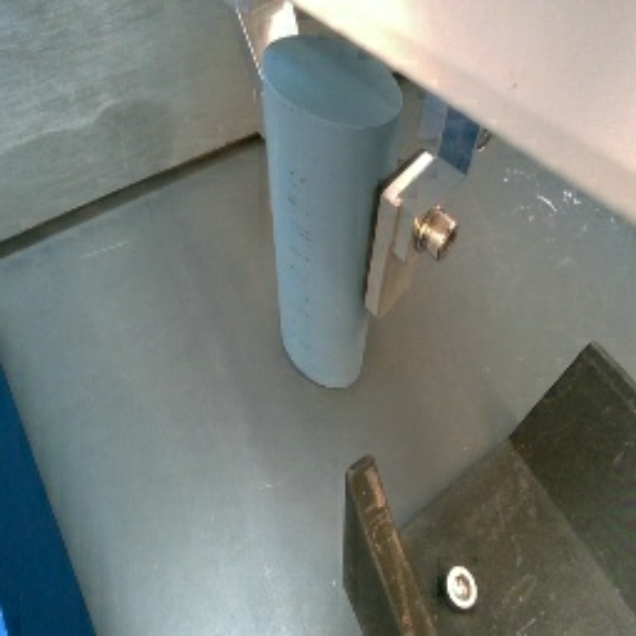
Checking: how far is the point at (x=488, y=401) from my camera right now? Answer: around 16.8 cm
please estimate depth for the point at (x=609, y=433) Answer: around 13.0 cm
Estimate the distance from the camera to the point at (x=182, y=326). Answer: around 19.7 cm
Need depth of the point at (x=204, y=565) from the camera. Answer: around 14.3 cm
